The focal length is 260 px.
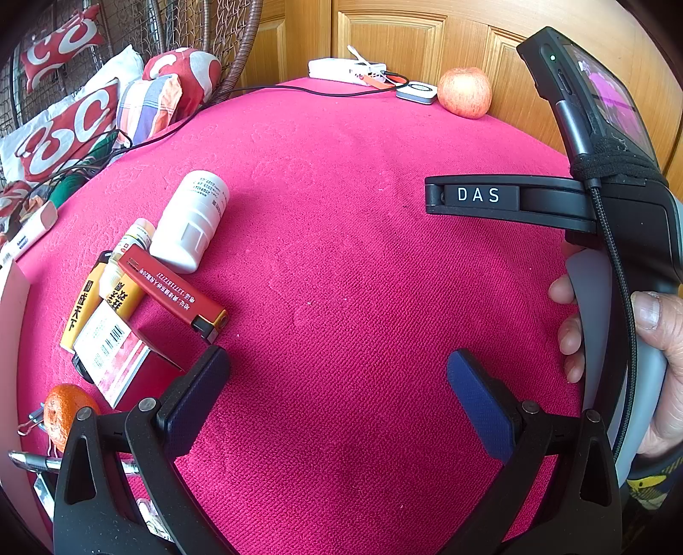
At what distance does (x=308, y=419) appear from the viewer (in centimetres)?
9.9

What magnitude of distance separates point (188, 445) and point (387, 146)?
0.271m

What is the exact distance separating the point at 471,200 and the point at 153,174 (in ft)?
0.976

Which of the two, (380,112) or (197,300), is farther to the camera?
(380,112)

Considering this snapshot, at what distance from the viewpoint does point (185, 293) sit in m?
0.117

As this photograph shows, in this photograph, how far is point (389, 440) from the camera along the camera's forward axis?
0.094 metres

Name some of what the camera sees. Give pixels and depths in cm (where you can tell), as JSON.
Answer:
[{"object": "small yellow-capped tube", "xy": [135, 235], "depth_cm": 13.9}, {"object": "pen", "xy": [33, 463]}, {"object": "yellow-black box", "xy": [83, 308]}, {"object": "pink cloth", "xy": [342, 256], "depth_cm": 15.1}, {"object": "red-white carton", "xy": [115, 358]}, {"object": "red lighter", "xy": [171, 293], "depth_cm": 11.5}]

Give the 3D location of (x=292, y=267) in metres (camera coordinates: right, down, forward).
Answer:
(-0.025, -0.007, 0.146)

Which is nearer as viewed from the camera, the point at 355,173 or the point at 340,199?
the point at 340,199

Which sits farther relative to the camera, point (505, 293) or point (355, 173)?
point (355, 173)

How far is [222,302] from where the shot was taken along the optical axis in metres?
0.132

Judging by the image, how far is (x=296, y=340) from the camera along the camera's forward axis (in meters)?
0.121

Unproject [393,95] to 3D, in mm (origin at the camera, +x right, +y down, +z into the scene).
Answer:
(92, -303, 349)

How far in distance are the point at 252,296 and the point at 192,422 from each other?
0.076 meters

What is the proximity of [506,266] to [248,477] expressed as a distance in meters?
0.187

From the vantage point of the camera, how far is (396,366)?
114 mm

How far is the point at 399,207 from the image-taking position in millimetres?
178

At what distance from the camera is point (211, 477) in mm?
80
